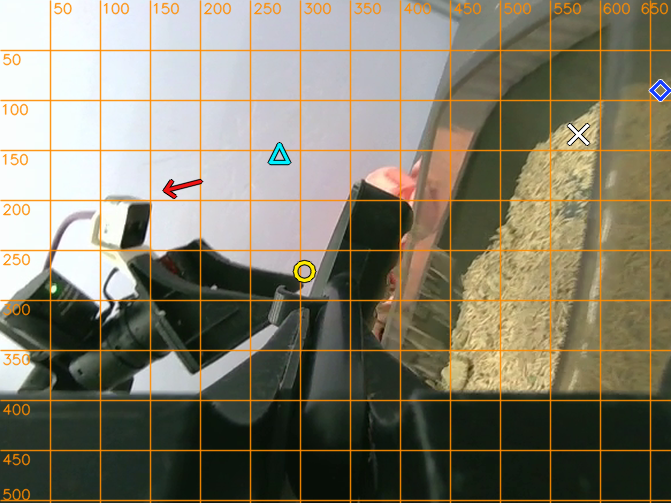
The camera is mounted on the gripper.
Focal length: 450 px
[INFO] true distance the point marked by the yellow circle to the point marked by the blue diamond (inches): 28.1
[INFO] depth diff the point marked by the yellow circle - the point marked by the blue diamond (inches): 27.0
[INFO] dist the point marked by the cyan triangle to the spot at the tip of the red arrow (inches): 8.3
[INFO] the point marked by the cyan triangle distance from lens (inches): 32.5
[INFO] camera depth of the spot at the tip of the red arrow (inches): 31.3
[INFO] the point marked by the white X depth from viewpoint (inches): 13.8
